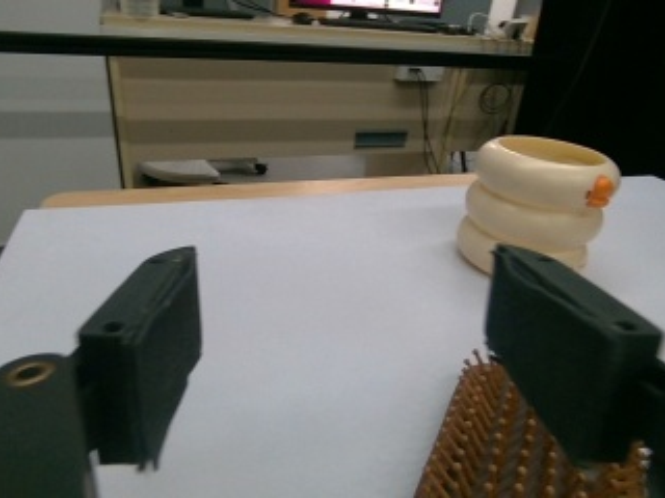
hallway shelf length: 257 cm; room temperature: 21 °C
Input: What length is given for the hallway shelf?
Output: 257 cm
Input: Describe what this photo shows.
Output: Two dark gripper fingers reach over a white tabletop. A brown bristled brush lies near the right finger, and a cream ringed container with a small orange decoration stands behind it. In the background there is a desk with a screen and some cables.
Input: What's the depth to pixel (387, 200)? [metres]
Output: Close to 0.506 m.
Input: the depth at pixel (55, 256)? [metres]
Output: It's roughly 0.335 m from the lens.
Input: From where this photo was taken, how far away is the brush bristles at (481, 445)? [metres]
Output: The depth is 0.194 m.
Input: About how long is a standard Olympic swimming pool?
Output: An Olympic swimming pool is 50 metres long.
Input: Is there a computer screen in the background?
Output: Yes, part of a lit screen shows at the top of the photo.
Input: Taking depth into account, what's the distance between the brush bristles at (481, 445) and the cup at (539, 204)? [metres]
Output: Approximately 0.200 m.
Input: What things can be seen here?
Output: Gripper fingers, a bristled brush, a cream ringed container, a white tabletop, a desk, a screen and cables.
